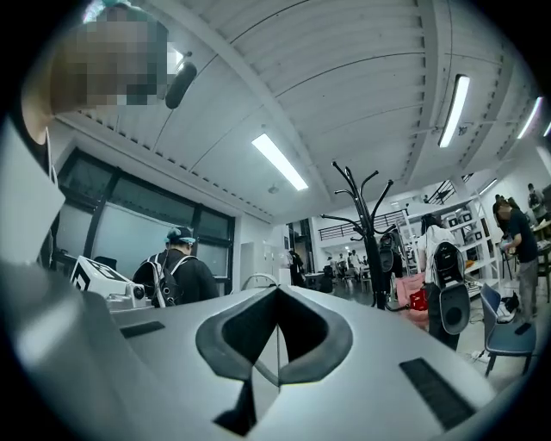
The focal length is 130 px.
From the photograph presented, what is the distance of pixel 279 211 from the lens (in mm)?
3767

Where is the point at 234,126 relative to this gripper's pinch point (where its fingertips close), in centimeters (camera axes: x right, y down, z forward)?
(-54.2, -125.9, 125.8)

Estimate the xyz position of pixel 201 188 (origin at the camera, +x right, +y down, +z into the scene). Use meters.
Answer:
(-1.466, -0.652, 2.234)

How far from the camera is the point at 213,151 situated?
1684mm

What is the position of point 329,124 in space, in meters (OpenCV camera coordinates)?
(0.659, -1.268, 1.384)

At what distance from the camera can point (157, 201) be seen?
1931 mm

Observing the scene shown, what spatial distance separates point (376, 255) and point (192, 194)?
9.358 ft

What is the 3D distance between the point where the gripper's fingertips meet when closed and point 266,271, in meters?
2.862

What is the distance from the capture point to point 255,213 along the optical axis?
343.5cm

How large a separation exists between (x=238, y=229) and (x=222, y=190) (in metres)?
0.976

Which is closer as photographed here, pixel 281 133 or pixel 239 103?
pixel 239 103

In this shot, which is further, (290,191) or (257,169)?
(290,191)

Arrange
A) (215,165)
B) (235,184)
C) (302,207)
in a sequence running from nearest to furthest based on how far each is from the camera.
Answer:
(215,165) < (235,184) < (302,207)

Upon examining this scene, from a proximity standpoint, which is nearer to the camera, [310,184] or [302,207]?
[310,184]

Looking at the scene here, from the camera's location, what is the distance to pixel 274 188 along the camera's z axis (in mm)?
2066

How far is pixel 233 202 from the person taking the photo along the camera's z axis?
2870 millimetres

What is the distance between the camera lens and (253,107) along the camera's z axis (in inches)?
45.79

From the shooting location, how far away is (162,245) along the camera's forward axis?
1.858 meters

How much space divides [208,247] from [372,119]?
359.0 centimetres

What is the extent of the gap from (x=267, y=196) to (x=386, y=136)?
8.499ft

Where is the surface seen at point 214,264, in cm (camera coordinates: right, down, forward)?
(-137.8, 92.6, 257.4)

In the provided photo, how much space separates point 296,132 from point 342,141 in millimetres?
759

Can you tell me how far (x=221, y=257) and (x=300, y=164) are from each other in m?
2.531

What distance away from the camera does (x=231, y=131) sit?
142.5cm

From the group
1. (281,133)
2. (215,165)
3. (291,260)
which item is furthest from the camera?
(291,260)

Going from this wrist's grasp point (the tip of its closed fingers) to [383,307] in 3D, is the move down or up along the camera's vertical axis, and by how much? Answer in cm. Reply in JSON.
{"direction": "down", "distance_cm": 30.3}

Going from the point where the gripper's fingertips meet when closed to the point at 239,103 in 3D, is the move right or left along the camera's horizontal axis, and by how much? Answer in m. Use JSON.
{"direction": "left", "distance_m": 0.420}
